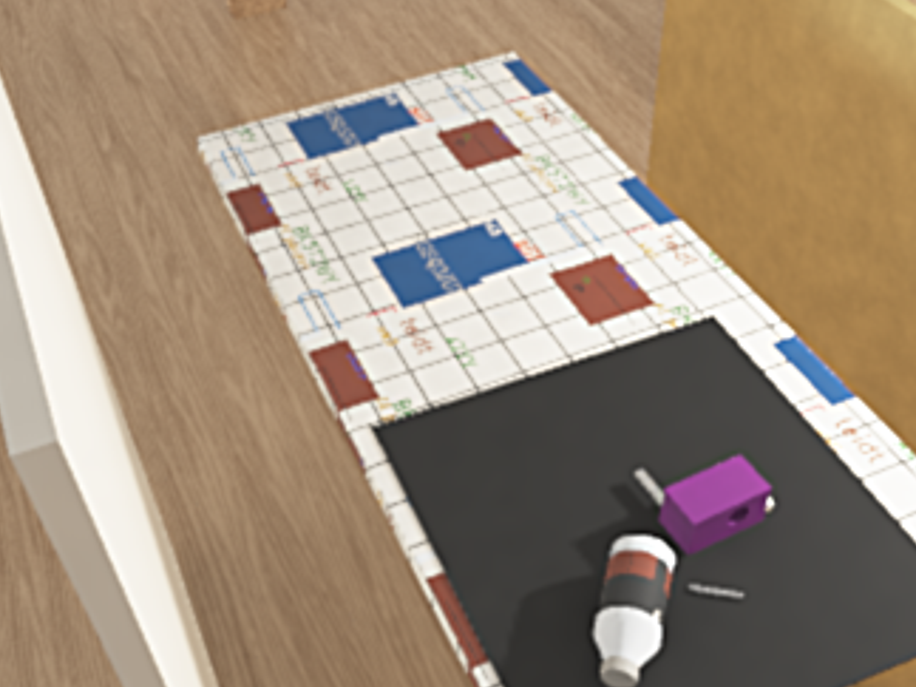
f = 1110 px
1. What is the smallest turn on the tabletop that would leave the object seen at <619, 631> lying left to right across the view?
~75°
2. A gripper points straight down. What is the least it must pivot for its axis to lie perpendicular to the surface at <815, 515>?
~0°
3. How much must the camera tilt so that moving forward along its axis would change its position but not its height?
~43°
